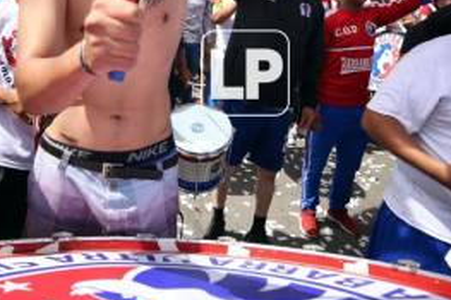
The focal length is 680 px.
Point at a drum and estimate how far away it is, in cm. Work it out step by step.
Pixel: (201, 146)
Edge pixels: (198, 103), (201, 191)
Apparent span = sqrt((201 - 198)^2 + (191 - 103)^2) = 88 px
Actual span ≈ 33.3 cm
Depth = focal length * actual span / apparent span = 680 * 33.3 / 88 = 257.3 cm
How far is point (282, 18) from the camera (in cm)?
346.1
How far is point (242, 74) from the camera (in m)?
3.493
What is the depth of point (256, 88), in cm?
349.8
